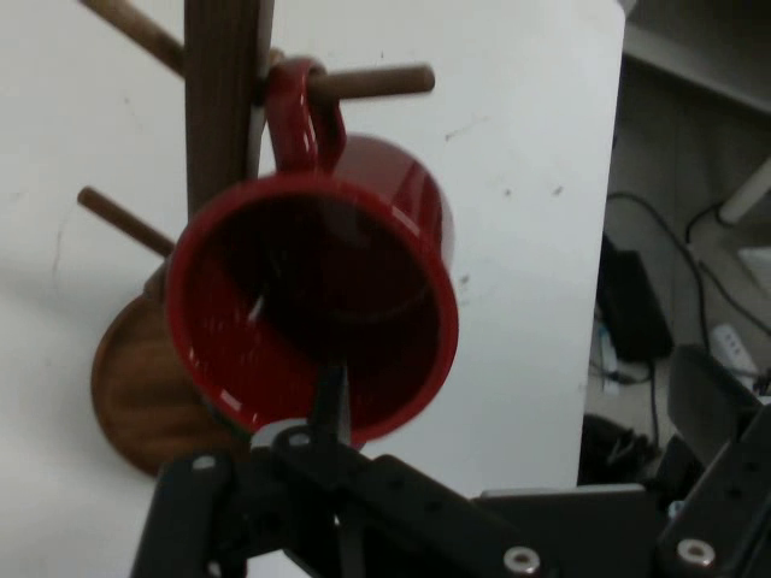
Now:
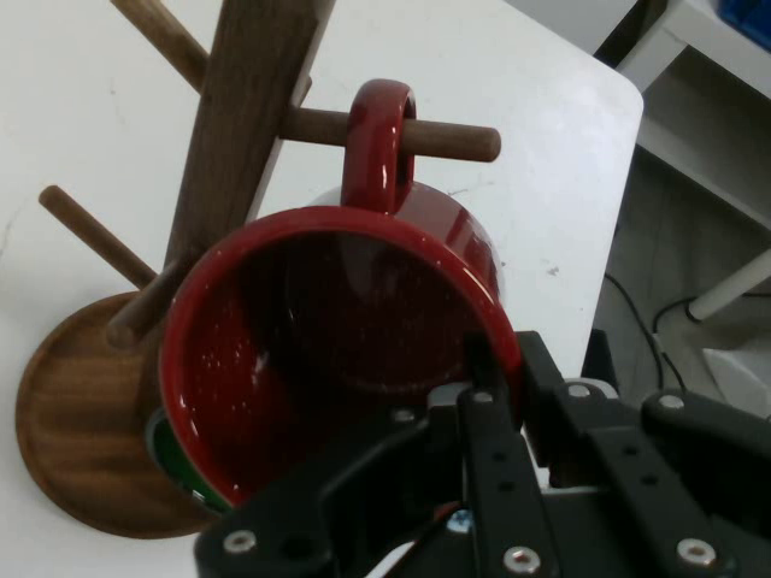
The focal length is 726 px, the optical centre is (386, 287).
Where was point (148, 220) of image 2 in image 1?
[173, 215]
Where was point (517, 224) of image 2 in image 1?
[515, 156]
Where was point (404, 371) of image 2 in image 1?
[404, 288]
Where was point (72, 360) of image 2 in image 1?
[131, 346]
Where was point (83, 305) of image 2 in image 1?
[131, 298]
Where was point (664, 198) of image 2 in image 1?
[677, 108]
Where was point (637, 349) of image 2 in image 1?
[673, 263]
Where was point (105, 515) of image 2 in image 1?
hidden
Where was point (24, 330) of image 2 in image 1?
[85, 329]
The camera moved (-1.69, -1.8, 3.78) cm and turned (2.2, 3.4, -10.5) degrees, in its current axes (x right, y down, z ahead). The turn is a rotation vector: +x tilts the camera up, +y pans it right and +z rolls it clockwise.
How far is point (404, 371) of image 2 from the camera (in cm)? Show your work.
Match in image 1: (404, 288)
Lens distortion: small
Corrected for the turn = (404, 288) rotated by (-2.2, -3.4, 10.5) degrees = (358, 315)
Disparity in y = 315 - 371 = -56 px
Pixels from centre = 315 - 287 = 28 px
Depth = (focal length · move down - pixels from centre · move ahead) / disparity = (726 · (-1.8) - 28 · 3.78) / (-56) = (-1306.8 - 105.84) / (-56) = -1412.64 / (-56) = 25.2 cm
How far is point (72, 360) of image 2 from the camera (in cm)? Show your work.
Match in image 1: (131, 346)
Lens distortion: small
Corrected for the turn = (131, 346) rotated by (-2.2, -3.4, 10.5) degrees = (72, 323)
Disparity in y = 323 - 360 = -37 px
Pixels from centre = 323 - 287 = 36 px
Depth = (focal length · move down - pixels from centre · move ahead) / disparity = (726 · (-1.8) - 36 · 3.78) / (-37) = (-1306.8 - 136.08) / (-37) = -1442.88 / (-37) = 39.0 cm
